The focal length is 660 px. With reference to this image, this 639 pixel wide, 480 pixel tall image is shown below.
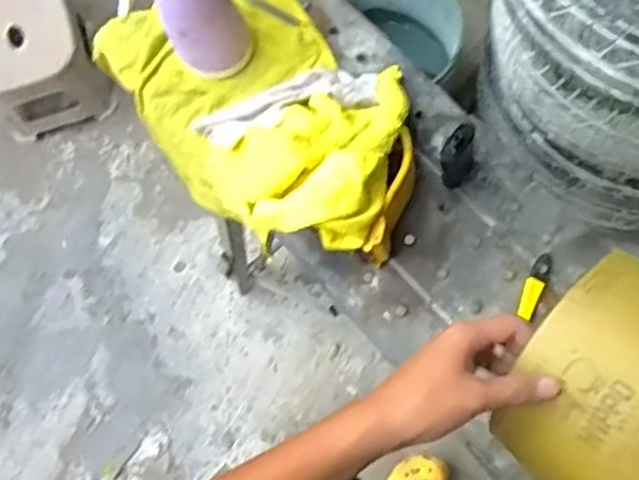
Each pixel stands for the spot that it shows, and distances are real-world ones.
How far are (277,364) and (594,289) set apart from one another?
985 mm

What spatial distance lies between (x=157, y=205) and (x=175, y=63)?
718 millimetres

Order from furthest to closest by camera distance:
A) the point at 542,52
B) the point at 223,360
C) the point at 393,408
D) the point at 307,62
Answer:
1. the point at 223,360
2. the point at 542,52
3. the point at 307,62
4. the point at 393,408

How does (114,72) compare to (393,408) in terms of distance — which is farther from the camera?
(114,72)

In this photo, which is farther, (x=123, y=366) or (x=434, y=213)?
(x=123, y=366)

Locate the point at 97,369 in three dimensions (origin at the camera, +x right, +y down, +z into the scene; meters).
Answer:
(-0.430, 0.256, 1.393)

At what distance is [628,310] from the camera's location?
1.383ft

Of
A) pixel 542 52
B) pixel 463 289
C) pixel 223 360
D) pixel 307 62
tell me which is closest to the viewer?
pixel 463 289

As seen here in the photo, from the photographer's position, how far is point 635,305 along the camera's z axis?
1.385 ft

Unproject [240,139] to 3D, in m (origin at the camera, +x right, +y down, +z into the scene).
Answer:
(-0.081, -0.107, 0.715)

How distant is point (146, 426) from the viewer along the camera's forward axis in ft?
4.42

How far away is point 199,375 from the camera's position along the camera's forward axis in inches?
53.70

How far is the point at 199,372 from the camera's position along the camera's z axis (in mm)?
1365

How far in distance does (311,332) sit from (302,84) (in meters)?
0.71

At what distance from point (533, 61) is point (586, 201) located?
31.7 centimetres

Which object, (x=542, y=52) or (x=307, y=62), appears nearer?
(x=307, y=62)

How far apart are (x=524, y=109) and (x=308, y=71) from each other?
0.55 m

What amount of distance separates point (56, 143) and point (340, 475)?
1332 mm

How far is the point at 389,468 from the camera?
1.25m

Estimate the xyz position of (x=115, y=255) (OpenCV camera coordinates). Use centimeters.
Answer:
(-41.2, 3.1, 144.3)

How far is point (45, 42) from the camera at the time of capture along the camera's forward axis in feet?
4.87

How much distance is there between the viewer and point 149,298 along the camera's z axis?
1420 mm

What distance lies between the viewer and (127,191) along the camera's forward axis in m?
1.50
